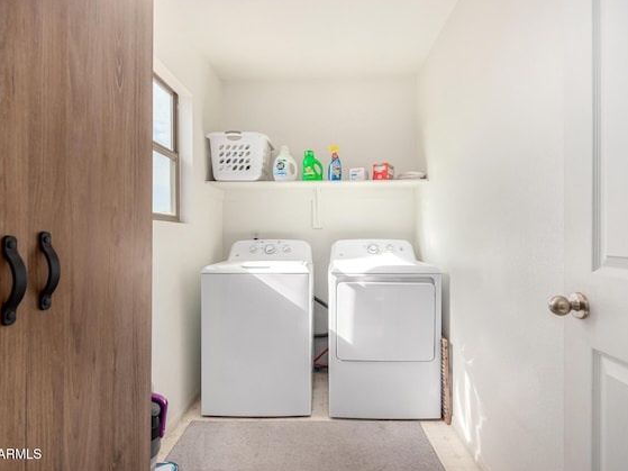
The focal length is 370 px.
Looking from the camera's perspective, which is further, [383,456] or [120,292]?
[383,456]

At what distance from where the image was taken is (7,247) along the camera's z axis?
21.3 inches

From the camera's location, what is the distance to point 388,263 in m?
2.35

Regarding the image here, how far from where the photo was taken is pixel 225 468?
180 centimetres

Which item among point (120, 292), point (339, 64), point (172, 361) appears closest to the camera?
point (120, 292)

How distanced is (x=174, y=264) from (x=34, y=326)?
5.27ft

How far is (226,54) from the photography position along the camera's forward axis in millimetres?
2666

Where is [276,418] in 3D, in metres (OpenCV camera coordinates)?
(-0.22, 1.11, 2.26)

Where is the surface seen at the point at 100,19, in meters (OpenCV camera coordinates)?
(-0.43, -0.43, 0.76)

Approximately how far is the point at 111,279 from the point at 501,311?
1401mm

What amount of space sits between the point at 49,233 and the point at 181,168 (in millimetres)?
1886

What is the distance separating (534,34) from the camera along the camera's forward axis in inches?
49.4

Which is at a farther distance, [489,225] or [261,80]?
[261,80]

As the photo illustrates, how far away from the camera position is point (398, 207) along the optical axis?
305cm

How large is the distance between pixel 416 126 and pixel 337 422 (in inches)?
89.3

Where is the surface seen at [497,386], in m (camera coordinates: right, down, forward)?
(0.77, 0.63, 1.54)

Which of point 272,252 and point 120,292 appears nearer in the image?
point 120,292

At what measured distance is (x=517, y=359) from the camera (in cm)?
137

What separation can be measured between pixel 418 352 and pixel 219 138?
1.95 meters

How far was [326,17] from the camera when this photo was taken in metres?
2.18

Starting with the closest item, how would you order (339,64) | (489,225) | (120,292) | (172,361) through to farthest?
(120,292) → (489,225) → (172,361) → (339,64)

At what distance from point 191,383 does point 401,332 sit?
1409 millimetres

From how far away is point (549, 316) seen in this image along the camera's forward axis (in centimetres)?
116
